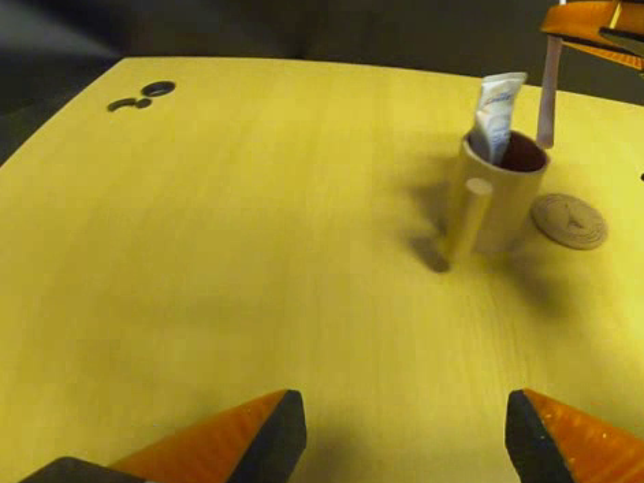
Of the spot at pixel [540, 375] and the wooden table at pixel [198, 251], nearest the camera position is the spot at pixel [540, 375].
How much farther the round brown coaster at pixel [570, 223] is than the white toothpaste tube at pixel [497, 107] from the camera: 0.09 m.
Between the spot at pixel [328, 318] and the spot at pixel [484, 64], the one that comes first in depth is the spot at pixel [328, 318].
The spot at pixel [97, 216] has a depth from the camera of 0.40 m.
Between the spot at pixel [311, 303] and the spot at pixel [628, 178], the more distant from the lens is the spot at pixel [628, 178].
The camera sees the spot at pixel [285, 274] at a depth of 0.36 m.
